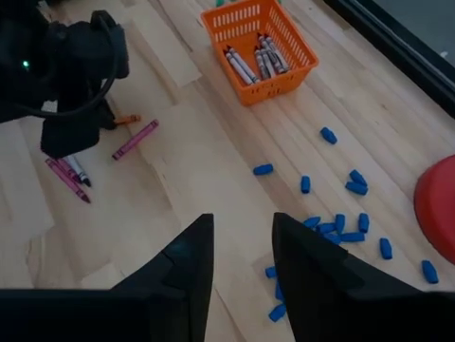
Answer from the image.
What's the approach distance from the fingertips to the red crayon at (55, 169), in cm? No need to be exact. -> 29 centimeters
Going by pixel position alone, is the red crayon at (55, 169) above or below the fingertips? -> above
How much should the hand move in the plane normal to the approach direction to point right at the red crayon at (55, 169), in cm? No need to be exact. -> 22 centimeters left / 9 centimeters down
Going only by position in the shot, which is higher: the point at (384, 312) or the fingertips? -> the fingertips
